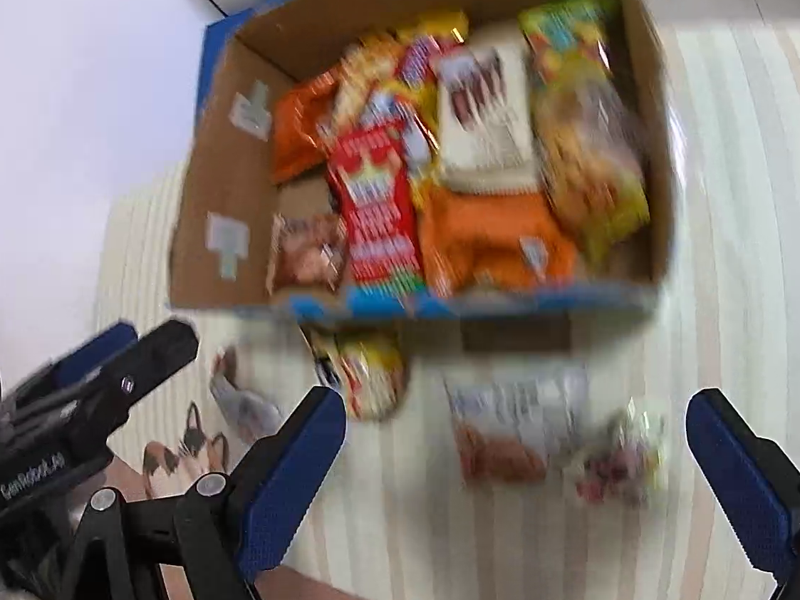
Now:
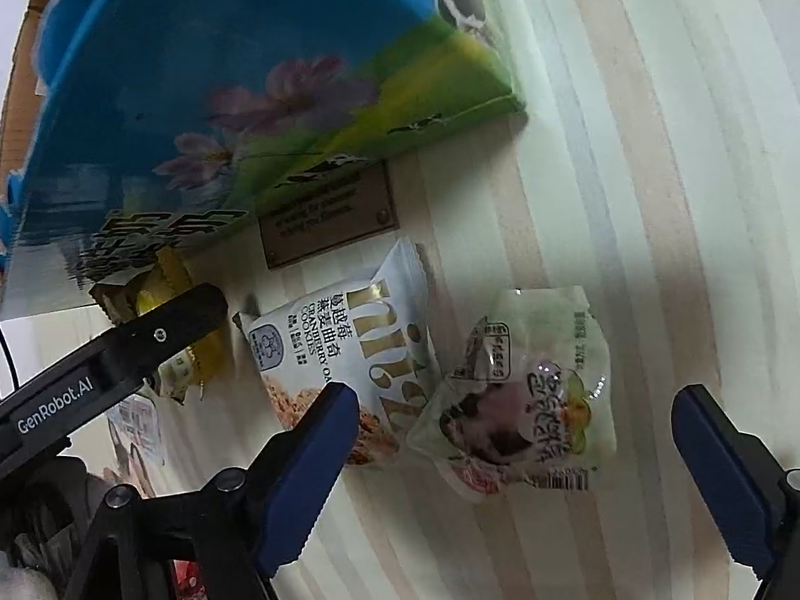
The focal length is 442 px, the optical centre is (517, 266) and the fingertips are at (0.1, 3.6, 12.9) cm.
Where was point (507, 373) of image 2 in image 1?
[626, 441]
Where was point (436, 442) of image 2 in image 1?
[577, 473]
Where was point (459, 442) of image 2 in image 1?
[595, 472]
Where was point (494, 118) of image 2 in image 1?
[637, 318]
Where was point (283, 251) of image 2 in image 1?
[476, 342]
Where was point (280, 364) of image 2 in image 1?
[480, 417]
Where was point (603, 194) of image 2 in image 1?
[681, 368]
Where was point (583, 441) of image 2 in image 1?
[653, 476]
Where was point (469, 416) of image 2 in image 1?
[603, 460]
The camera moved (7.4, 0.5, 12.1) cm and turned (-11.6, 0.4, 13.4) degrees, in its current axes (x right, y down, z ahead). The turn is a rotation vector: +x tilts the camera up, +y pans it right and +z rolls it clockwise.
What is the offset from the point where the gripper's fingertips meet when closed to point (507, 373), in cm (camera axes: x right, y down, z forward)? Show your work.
Match in image 1: (626, 441)
Lens distortion: too large to triangulate
Estimated depth ≈ 11.7 cm
Right of the camera = (x - centre x) * depth / focal length = (507 - 517) * 11.7 / 442 = -0.3 cm
Down from the camera = (y - centre y) * depth / focal length = (373 - 266) * 11.7 / 442 = 2.8 cm
From the fingertips = (right, down, depth) - fingertips = (-0.3, 2.8, 11.7) - (0.1, 3.6, 12.9) = (-0.4, -0.8, -1.2) cm
Would the fingertips close on that exact spot? maybe
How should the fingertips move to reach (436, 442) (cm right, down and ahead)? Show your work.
Match in image 1: (577, 473)
Lens distortion: too large to triangulate
Estimated depth ≈ 12.5 cm
Right of the camera ≈ -2.5 cm
Down from the camera ≈ 5.3 cm
From the fingertips = (right, down, depth) - fingertips = (-2.5, 5.3, 12.5) - (0.1, 3.6, 12.9) = (-2.6, 1.7, -0.4) cm
Would the fingertips close on that exact spot? maybe
